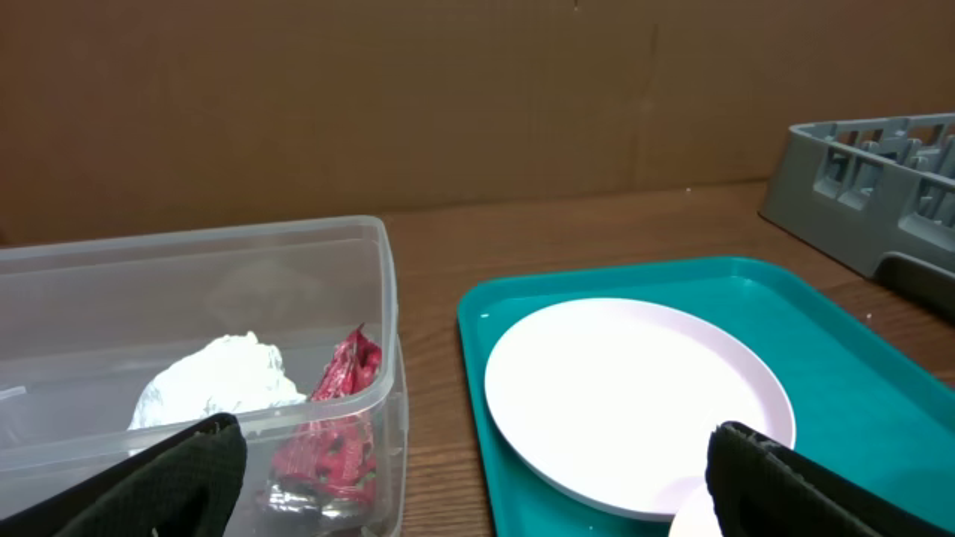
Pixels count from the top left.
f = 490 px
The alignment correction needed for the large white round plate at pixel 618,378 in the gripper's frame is 0.097 m to the right and 0.143 m down.
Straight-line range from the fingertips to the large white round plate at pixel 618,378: 0.264 m.
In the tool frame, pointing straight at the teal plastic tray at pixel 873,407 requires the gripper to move down.
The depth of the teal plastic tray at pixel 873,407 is 0.311 m.
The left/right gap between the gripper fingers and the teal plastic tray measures 0.257 m to the right.
